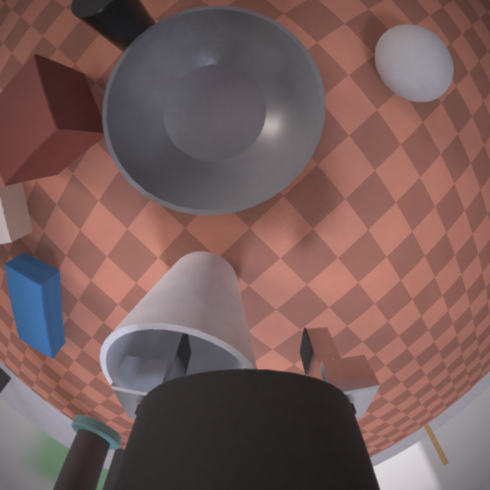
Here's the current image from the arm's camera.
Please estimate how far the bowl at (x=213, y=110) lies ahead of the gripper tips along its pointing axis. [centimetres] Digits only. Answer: 5.4
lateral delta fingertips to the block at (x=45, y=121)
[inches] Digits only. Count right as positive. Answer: -4.1
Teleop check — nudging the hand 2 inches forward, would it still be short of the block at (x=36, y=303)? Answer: no
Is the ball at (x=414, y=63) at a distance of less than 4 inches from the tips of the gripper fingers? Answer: no
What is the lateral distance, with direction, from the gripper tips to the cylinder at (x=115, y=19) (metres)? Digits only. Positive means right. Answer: -0.063
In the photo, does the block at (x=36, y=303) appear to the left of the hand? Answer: yes
